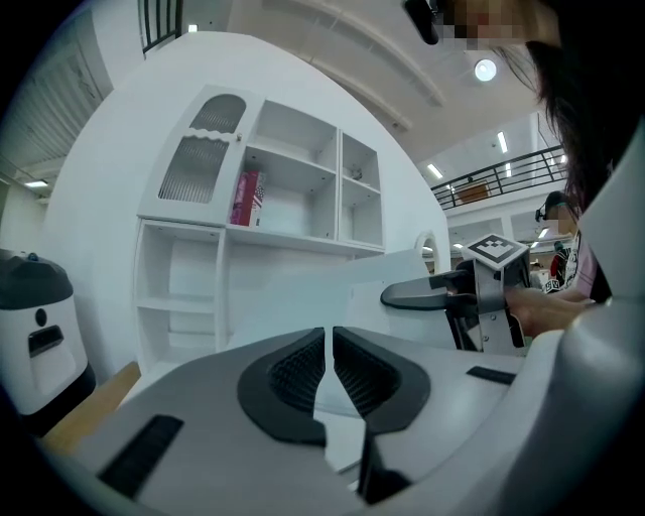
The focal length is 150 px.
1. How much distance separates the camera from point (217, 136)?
39.0cm
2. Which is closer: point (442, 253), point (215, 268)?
Point (215, 268)
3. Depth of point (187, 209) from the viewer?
35.1cm
